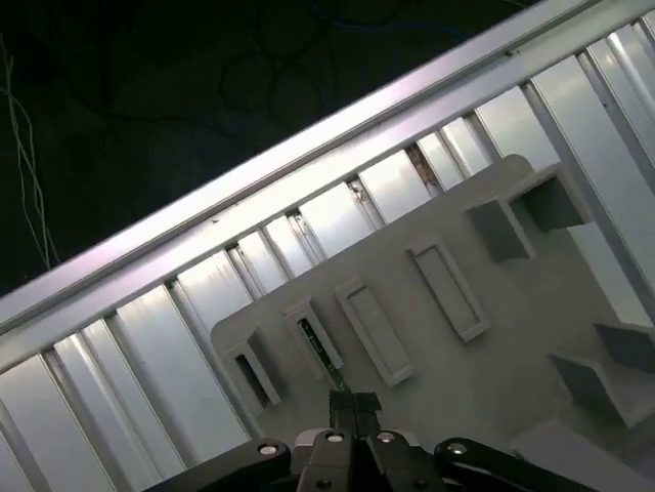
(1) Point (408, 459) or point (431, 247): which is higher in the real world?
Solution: Point (408, 459).
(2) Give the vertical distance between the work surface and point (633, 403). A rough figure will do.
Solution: 31 millimeters.
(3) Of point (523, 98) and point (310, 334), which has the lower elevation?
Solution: Point (523, 98).
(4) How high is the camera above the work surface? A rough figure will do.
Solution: 233 millimeters.
